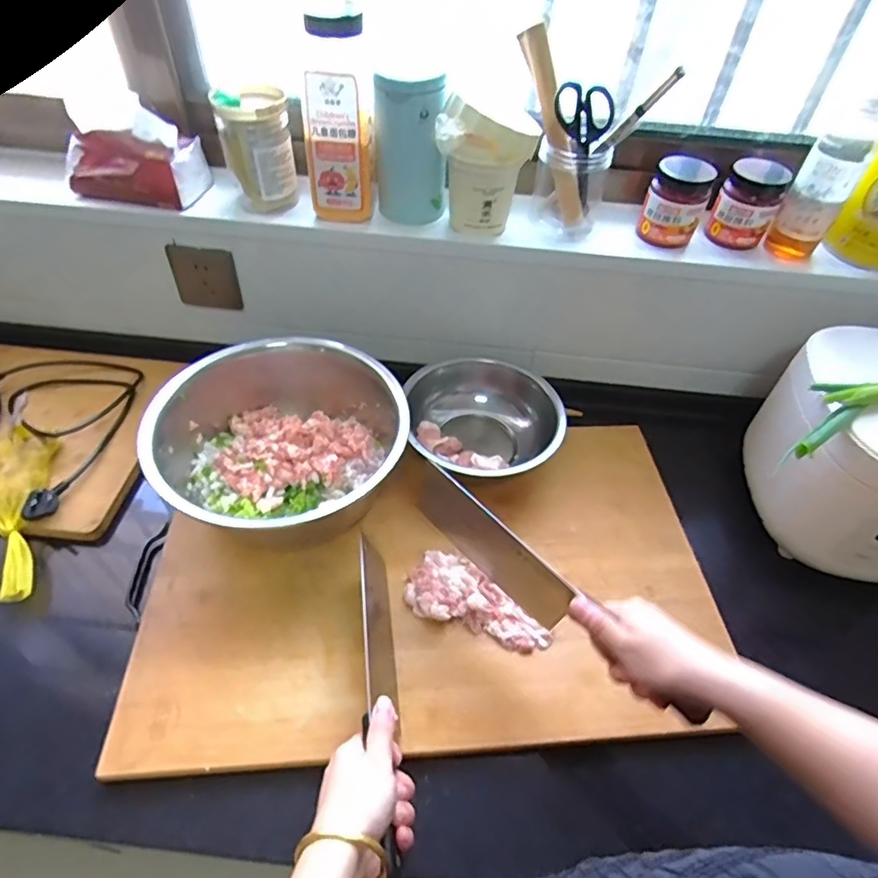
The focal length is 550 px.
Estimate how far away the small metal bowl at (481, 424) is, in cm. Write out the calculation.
Edges: (410, 420), (568, 420)
Physical size ≈ 20.0 cm
Apparent size = 568 - 410 = 158 px
Depth = focal length · physical size / apparent size = 550 · 20.0 / 158 = 69.6 cm
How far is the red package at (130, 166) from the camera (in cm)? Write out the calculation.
Edges: (66, 156), (212, 177)
Physical size ≈ 18.0 cm
Apparent size = √((212 - 66)² + (177 - 156)²) = 148 px
Depth = focal length · physical size / apparent size = 550 · 18.0 / 148 = 66.9 cm
